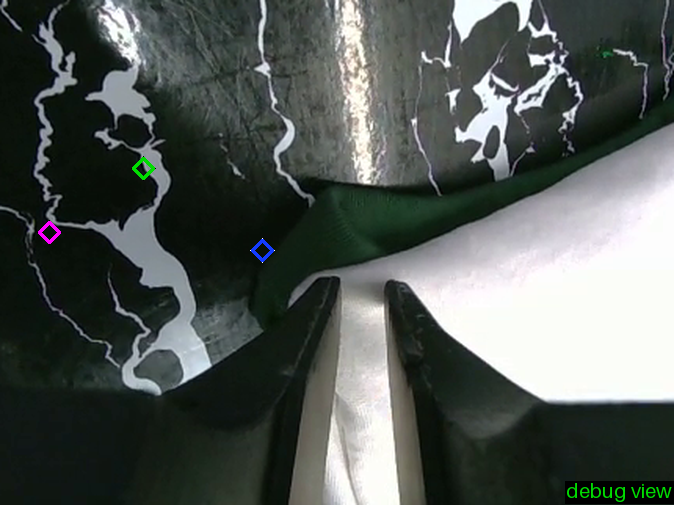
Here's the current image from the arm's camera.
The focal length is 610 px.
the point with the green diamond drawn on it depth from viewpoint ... 0.123 meters
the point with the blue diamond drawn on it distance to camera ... 0.147 meters
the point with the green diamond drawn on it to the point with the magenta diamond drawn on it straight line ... 0.021 meters
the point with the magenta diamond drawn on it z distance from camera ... 0.119 meters
